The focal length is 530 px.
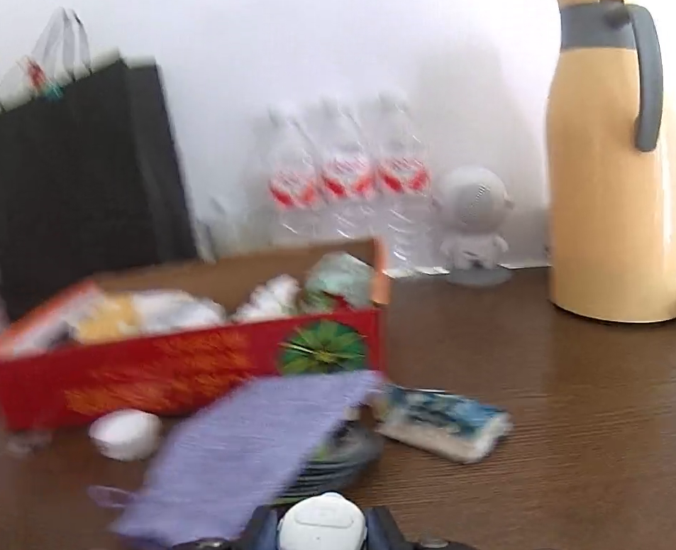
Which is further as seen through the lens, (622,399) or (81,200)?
(81,200)

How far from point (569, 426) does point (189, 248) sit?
49.9cm

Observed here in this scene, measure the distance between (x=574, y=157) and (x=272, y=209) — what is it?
1.104 feet

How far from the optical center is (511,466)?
261mm

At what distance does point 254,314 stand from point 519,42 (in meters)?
0.45

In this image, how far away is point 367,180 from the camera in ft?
1.93

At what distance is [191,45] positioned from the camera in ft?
2.00

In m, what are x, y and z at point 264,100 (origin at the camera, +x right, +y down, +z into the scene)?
(-0.087, -0.218, 0.625)

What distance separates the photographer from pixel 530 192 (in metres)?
0.62

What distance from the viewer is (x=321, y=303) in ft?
1.51

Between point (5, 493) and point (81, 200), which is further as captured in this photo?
point (81, 200)

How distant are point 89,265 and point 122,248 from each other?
51 millimetres

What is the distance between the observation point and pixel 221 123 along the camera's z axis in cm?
63.7

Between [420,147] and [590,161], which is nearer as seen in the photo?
[590,161]

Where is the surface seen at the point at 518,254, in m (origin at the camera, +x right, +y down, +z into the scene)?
(0.227, -0.033, 0.644)

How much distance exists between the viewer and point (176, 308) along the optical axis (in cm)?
47.9

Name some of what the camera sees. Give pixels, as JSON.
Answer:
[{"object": "small white case", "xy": [321, 528]}]

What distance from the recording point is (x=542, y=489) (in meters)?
0.24
